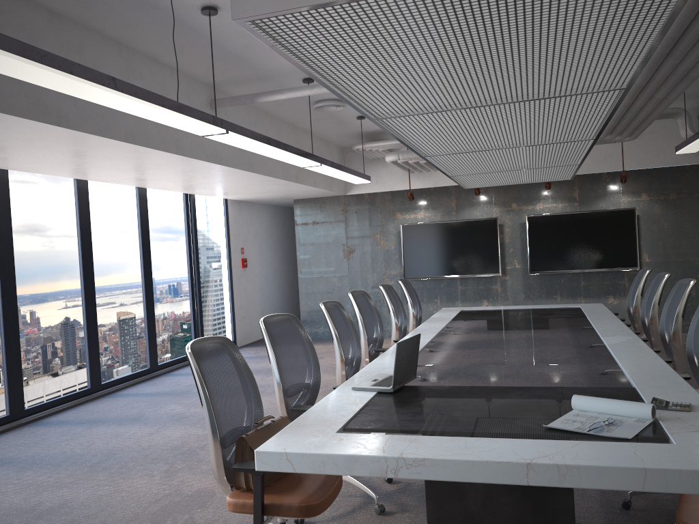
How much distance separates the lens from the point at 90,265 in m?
7.21

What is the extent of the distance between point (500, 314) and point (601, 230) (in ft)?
11.7

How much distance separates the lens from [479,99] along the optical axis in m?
3.21

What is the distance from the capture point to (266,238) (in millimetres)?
11819

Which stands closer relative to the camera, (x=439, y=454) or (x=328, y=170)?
(x=439, y=454)

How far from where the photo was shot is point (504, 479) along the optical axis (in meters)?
2.23

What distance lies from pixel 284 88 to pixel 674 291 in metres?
4.29

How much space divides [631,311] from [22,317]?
6561 millimetres

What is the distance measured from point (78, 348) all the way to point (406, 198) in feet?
18.7

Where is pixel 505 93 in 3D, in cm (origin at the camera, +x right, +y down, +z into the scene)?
(80, -86, 309)

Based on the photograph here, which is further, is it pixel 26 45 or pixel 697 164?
pixel 697 164

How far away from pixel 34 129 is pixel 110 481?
8.41 feet

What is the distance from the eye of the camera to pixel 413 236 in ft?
33.5

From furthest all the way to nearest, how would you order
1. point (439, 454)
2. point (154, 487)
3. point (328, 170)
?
1. point (328, 170)
2. point (154, 487)
3. point (439, 454)

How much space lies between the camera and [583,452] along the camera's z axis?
2273 mm

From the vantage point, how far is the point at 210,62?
18.1 ft

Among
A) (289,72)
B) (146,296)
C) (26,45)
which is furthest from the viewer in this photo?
(146,296)

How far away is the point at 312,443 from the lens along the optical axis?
8.41 ft

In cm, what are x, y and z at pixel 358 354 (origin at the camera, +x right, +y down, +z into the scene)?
(8, 76, 495)

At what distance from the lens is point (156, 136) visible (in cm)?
532

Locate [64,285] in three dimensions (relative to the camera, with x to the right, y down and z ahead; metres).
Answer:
(-3.21, 0.27, 6.82)

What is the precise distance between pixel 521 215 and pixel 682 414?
24.3ft

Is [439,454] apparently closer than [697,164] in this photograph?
Yes
